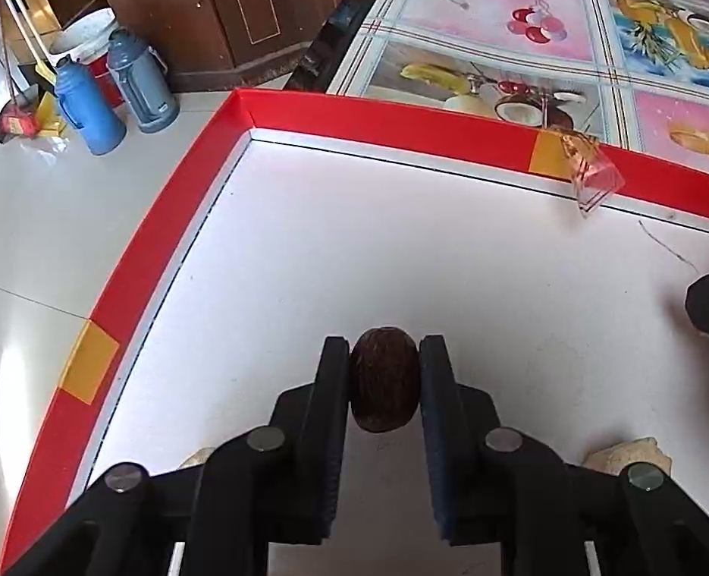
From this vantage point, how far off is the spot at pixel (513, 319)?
Somewhere near 15.2 centimeters.
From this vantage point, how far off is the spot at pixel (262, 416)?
Somewhere near 14.4 centimeters.
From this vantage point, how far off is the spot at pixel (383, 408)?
Somewhere near 11.3 centimeters.
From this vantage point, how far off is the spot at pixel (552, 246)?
Somewhere near 16.4 centimeters.
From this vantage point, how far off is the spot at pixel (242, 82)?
Somewhere near 141.3 centimeters.
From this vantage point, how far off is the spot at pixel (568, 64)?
Somewhere near 22.8 centimeters.
